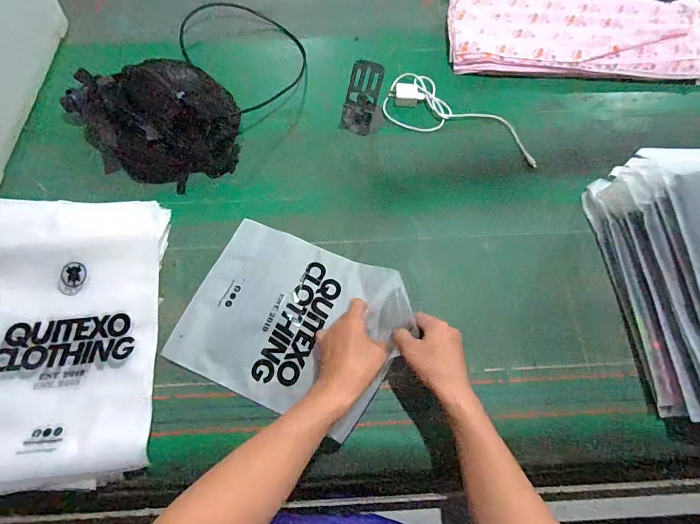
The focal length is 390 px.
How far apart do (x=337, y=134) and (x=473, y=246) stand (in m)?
0.33

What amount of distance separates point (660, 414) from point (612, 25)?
762 millimetres

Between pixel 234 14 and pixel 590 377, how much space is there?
1.00m

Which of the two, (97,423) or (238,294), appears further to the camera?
(238,294)

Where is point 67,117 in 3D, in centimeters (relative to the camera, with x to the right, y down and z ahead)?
(-50.6, -26.0, 70.5)

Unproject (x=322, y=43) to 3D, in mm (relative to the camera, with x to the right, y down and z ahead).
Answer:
(-59, -475, 855)

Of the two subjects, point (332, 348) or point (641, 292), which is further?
point (641, 292)

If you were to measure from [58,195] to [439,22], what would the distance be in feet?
2.74

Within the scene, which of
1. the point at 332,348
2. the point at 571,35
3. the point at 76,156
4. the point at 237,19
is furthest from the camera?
the point at 237,19

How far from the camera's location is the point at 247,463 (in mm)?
376

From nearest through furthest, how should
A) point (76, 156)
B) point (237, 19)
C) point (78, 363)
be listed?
point (78, 363) → point (76, 156) → point (237, 19)

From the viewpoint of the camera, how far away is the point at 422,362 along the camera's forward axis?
476mm

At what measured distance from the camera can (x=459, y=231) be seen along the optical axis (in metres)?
0.64

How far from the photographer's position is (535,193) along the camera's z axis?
69.1 cm

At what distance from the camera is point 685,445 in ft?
1.64

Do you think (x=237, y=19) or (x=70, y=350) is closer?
(x=70, y=350)

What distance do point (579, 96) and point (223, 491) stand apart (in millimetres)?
900

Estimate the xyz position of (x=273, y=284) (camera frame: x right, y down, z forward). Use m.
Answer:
(-0.120, 0.035, 0.615)

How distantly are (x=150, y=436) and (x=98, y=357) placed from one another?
0.14 meters

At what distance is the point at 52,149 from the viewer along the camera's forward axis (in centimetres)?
69.0

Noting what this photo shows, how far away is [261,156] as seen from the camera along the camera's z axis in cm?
72.8

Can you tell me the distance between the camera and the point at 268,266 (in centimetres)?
62.9

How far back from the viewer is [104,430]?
490 millimetres
